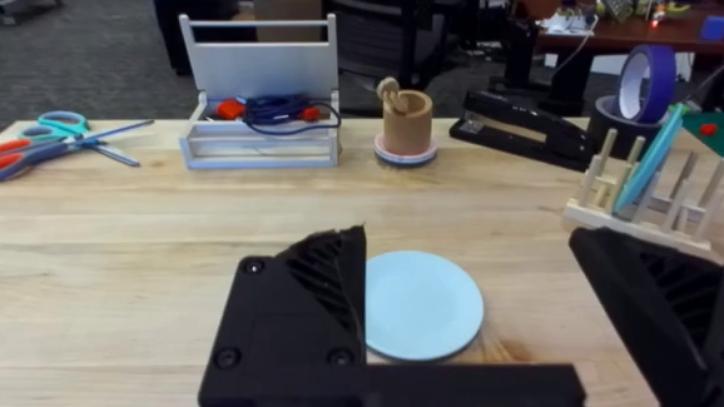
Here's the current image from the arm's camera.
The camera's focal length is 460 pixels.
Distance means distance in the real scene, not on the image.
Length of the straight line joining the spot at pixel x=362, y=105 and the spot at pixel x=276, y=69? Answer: I get 80.3 inches.
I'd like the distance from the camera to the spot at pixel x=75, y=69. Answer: Maybe 133.2 inches.
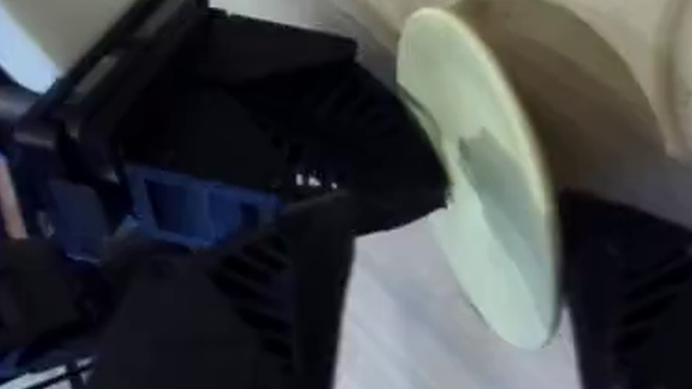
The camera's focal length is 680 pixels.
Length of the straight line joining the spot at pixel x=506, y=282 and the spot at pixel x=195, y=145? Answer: I get 4.3 inches.
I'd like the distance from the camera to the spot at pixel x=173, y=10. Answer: Maybe 10.0 inches.
